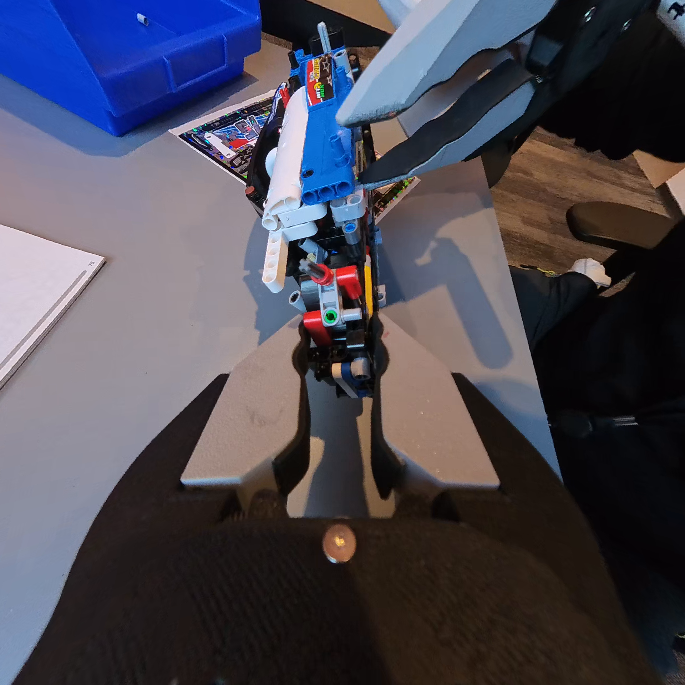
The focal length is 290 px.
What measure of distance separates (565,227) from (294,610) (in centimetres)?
221.1

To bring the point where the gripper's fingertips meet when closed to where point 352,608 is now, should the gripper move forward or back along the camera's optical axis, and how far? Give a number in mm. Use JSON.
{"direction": "back", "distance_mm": 110}

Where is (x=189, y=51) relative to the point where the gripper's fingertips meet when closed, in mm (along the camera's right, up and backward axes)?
(-131, 235, -95)

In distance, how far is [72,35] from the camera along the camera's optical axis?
0.595 ft

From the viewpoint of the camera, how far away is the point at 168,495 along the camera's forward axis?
0.199ft

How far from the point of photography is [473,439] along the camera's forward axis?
0.237 ft

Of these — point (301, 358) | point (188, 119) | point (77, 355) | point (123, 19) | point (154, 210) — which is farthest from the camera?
point (123, 19)

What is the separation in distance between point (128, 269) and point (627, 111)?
0.44 m

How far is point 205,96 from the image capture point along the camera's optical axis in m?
0.30

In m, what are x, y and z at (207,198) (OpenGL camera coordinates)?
(-0.114, 0.122, -0.243)

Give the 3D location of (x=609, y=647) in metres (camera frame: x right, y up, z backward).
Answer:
(0.039, -0.045, -0.042)

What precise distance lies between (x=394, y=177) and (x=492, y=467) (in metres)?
0.13

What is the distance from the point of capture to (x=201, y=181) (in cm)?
25.0

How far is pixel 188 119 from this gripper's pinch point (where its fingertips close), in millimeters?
283

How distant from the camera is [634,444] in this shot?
26.8cm

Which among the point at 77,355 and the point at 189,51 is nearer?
the point at 77,355

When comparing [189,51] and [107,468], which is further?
[189,51]

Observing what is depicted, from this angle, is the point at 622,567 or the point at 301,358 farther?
the point at 622,567

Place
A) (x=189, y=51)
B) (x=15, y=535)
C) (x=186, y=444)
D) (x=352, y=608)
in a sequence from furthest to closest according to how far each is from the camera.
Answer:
(x=189, y=51), (x=15, y=535), (x=186, y=444), (x=352, y=608)

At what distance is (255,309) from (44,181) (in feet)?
0.60

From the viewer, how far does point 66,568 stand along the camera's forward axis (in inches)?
5.08

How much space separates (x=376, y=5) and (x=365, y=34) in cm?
3.7

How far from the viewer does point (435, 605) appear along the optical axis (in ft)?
0.14

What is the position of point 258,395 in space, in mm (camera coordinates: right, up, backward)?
(-25, -16, -85)

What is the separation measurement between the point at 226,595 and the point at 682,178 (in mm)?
3340

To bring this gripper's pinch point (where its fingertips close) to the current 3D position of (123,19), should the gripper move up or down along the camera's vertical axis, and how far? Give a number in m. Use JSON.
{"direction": "up", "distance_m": 0.347}

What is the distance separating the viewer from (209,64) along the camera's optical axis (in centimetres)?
27.1
